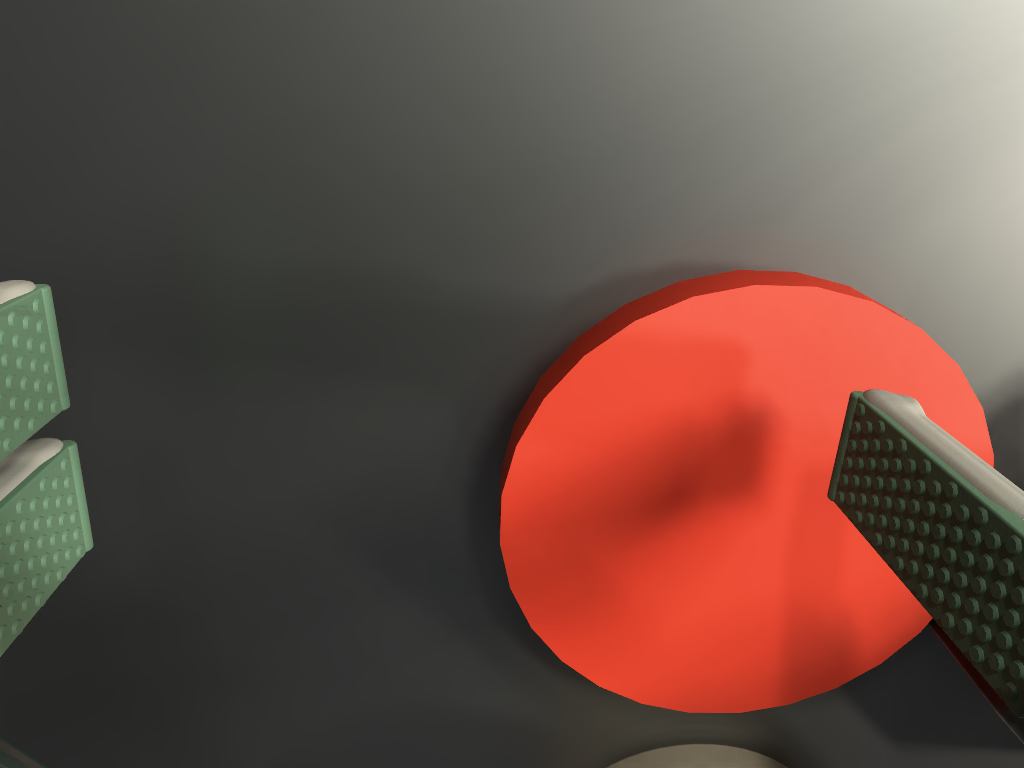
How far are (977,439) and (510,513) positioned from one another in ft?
0.395

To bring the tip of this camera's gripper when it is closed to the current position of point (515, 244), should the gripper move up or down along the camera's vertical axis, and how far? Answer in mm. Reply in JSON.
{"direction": "up", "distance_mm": 45}

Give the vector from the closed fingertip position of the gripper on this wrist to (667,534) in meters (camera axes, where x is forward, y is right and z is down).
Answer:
(0.039, 0.051, 0.029)

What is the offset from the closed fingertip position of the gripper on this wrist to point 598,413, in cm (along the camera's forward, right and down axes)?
(2.5, 3.1, -0.3)

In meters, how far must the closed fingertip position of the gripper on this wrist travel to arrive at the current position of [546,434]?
0.033

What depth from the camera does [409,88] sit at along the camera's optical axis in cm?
18.4

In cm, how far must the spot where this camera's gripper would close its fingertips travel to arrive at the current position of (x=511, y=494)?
3.9

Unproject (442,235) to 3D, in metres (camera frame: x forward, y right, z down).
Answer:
(0.197, -0.017, -0.036)

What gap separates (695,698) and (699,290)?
12.2cm

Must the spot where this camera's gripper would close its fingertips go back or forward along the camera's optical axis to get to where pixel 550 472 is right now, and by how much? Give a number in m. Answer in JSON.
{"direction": "forward", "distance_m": 0.031}

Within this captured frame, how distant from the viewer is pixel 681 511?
0.695 ft

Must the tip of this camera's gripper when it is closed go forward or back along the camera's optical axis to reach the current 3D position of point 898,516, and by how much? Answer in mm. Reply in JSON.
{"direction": "back", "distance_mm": 19}

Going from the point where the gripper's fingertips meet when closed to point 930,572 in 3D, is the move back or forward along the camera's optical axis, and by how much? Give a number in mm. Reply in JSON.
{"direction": "back", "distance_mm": 30}

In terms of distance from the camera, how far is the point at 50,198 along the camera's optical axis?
0.626 ft

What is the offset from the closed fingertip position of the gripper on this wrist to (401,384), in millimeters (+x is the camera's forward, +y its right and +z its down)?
(36, -19, -11)

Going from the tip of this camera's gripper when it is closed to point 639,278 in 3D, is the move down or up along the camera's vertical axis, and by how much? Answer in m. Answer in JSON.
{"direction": "up", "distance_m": 0.037}

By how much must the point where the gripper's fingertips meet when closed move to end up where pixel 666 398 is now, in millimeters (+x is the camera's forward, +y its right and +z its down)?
(24, 48, -7)

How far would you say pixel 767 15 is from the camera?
18.0 centimetres

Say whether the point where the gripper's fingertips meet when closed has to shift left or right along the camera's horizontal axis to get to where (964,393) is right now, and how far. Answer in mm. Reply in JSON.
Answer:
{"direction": "right", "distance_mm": 122}

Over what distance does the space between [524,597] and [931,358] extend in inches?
4.73
